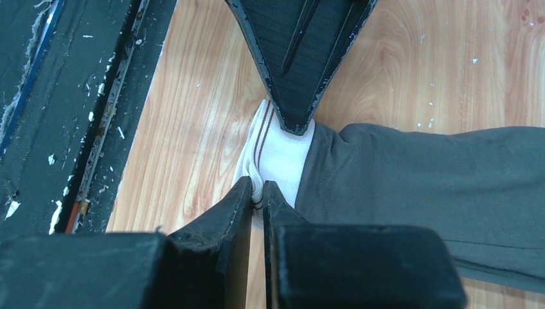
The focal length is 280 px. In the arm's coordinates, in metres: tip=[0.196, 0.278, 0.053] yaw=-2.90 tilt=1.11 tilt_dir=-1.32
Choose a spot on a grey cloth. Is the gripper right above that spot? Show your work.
Grey cloth: at (457, 183)
Where the gripper would land: (258, 186)
Error right in the picture ≈ 0.122 m
Error up in the picture ≈ 0.003 m
Picture right, in the arm's axes = (cos(yaw), sin(yaw)) = (cos(-2.90), sin(-2.90)) = (-0.971, -0.239)
Picture up, in the arm's axes = (-sin(yaw), cos(yaw)) = (0.239, -0.971)
Move = error right * picture right + error up * picture up = 0.122 * (-0.971, -0.239) + 0.003 * (0.239, -0.971) = (-0.118, -0.032) m
Goal = tip + move = (0.196, 0.278) + (-0.118, -0.032) = (0.078, 0.246) m
Distance to move = sqrt((-0.118)^2 + (-0.032)^2) = 0.122 m
Lined up (within 0.02 m)? 0.122 >= 0.02, so no
